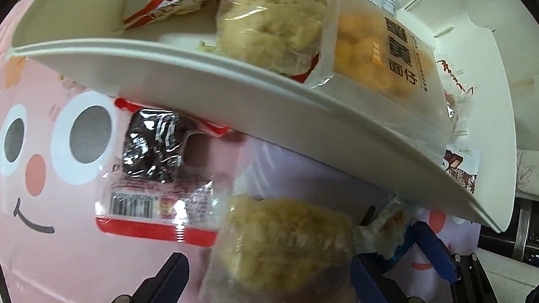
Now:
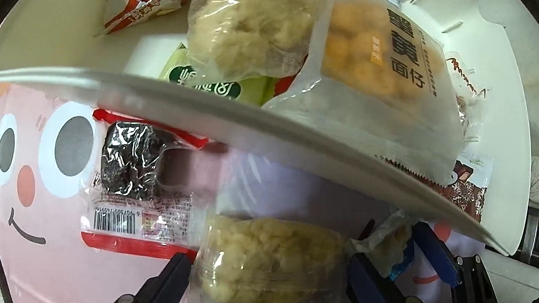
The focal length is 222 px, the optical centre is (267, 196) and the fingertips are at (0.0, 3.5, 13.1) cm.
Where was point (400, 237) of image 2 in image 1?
[399, 220]
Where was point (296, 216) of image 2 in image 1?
[306, 200]
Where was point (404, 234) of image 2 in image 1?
[403, 218]
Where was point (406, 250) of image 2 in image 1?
[405, 233]
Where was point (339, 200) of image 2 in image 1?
[341, 188]
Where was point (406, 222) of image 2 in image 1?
[403, 207]
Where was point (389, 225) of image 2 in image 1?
[389, 210]
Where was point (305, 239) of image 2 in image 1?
[318, 218]
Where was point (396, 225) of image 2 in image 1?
[395, 210]
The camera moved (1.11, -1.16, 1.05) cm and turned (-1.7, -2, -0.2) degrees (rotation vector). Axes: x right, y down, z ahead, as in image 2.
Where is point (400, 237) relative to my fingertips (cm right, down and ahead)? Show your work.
Match in image 1: (399, 220)
Lens distortion: large, but it mostly cancels out here
Without the rotation = (399, 220) rotated by (1.7, 2, 0.2) degrees = (409, 214)
Parallax in y = 214 - 237 = -23 px
Pixels from centre = 214 - 196 = 18 px
Depth = (focal length * move down - pixels from centre * move ahead) / parallax = (222 * (-1.16) - 18 * 1.05) / (-23) = (-257.52 - 18.9) / (-23) = -276.42 / (-23) = 12.0 cm
Right of the camera: about 8.4 cm
Down from the camera: about 2.5 cm
From the fingertips = (right, down, depth) - fingertips = (8.4, 2.5, 12.0) - (0.0, 3.5, 13.1) = (8.4, -1.0, -1.1) cm
Between the fingers? no
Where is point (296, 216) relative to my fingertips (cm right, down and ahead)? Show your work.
Match in image 1: (306, 200)
Lens distortion: small
Without the rotation = (306, 200) rotated by (1.7, 2, 0.2) degrees = (314, 194)
Parallax in y = 194 - 216 = -22 px
Pixels from centre = 194 - 196 = -2 px
Depth = (focal length * move down - pixels from centre * move ahead) / parallax = (222 * (-1.16) - (-2) * 1.05) / (-22) = (-257.52 - (-2.1)) / (-22) = -255.42 / (-22) = 11.6 cm
Right of the camera = (x - centre x) * depth / focal length = (296 - 267) * 11.6 / 222 = 1.5 cm
Down from the camera = (y - centre y) * depth / focal length = (216 - 196) * 11.6 / 222 = 1.0 cm
From the fingertips = (right, down, depth) - fingertips = (1.5, 1.0, 11.6) - (0.0, 3.5, 13.1) = (1.5, -2.5, -1.5) cm
Between the fingers? no
